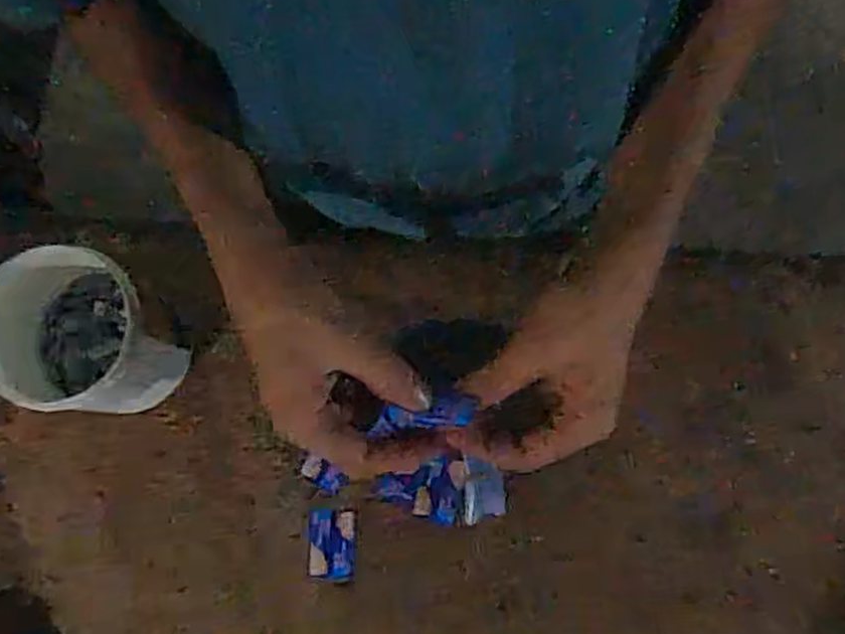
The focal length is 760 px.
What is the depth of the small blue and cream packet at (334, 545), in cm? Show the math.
Opposite edges: (331, 507), (331, 582)
Physical size: about 5.8 cm
Size in pixels = 582 - 507 = 75 px
Distance = focal length * physical size / size in pixels = 760 * 5.8 / 75 = 58.8 cm
